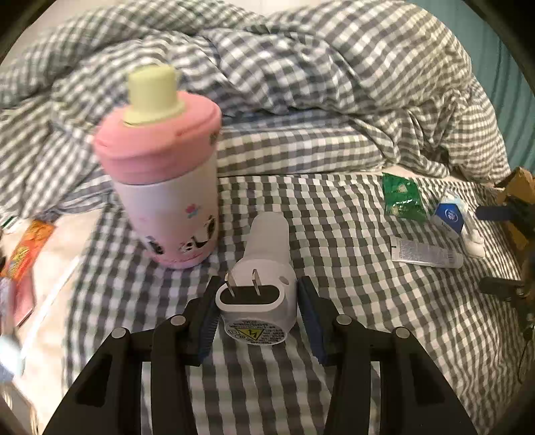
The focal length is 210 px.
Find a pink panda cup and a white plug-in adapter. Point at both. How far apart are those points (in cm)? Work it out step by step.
Pink panda cup: at (167, 187), depth ≈ 10.6 cm
White plug-in adapter: at (264, 264), depth ≈ 11.2 cm
Difference across the image ≈ 6.9 cm
Depth difference = 11.2 − 10.6 = 0.6 cm
Total distance = √(difference across the image² + depth difference²) = √(6.9² + 0.6²) = 6.9 cm
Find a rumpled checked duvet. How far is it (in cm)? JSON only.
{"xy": [301, 84], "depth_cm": 16.3}
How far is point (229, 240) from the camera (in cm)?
20.4
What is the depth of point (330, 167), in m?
0.248
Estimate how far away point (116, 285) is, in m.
0.150
